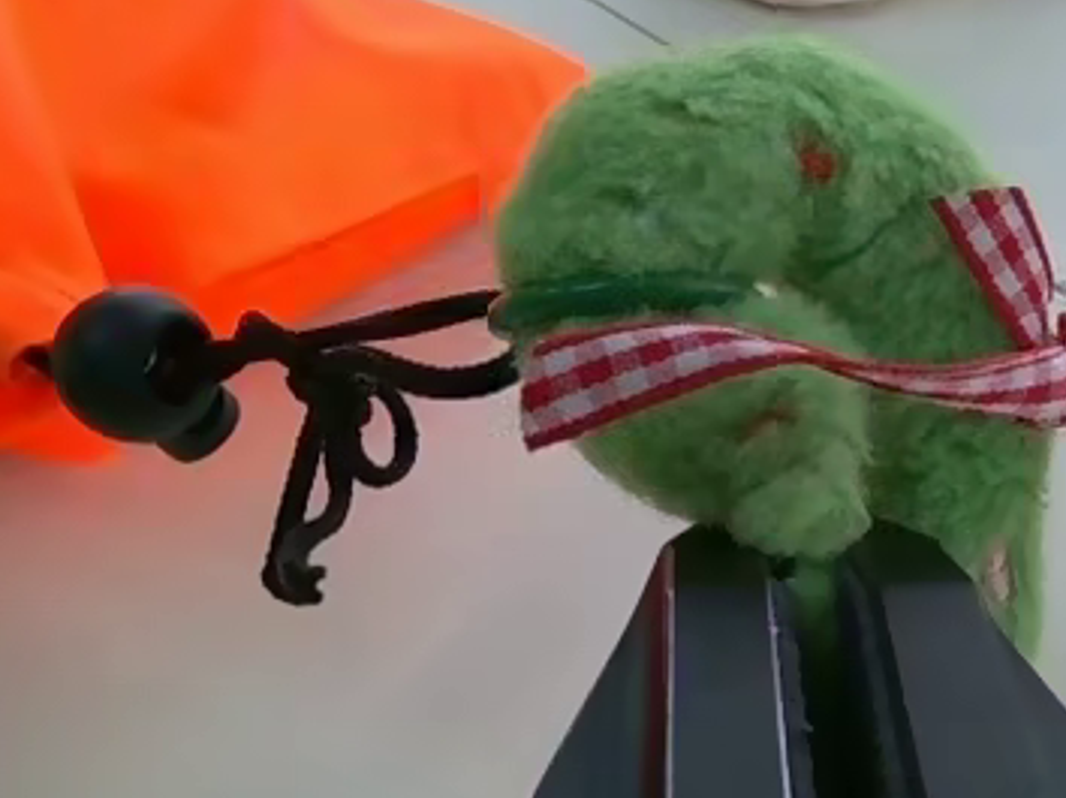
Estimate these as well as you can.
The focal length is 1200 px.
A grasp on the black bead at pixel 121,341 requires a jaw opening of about 21 mm.
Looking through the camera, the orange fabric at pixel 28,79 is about 189 mm away.
